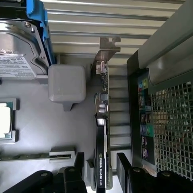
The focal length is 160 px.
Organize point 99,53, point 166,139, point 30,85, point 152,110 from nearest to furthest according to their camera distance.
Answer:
point 99,53, point 166,139, point 152,110, point 30,85

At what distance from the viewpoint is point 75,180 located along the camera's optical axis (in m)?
0.087

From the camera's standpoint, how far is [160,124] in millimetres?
204

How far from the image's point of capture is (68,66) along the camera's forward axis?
0.120 metres

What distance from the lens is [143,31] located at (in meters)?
0.307

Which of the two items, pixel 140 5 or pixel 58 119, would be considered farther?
pixel 140 5

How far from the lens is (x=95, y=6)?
0.297 m

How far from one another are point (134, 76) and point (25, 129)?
194 mm

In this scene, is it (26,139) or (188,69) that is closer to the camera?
(188,69)

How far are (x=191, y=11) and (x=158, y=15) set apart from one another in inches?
8.21

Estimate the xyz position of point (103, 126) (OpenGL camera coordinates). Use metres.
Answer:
(0.008, -0.034, -0.180)

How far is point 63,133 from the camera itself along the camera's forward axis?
24.5 cm

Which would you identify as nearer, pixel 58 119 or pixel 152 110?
pixel 152 110

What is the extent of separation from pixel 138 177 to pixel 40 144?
182 mm

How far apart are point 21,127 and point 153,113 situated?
19.4cm

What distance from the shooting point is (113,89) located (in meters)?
0.277

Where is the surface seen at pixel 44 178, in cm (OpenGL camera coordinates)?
(-2.9, -4.7, -8.7)

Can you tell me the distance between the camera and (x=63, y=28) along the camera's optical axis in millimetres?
279

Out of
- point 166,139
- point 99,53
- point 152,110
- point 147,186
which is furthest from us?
point 152,110

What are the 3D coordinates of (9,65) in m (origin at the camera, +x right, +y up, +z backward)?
(-0.099, 0.036, -0.175)

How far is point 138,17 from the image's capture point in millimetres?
310

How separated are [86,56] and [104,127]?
14.7cm

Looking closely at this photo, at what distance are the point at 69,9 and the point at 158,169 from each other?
0.973 ft
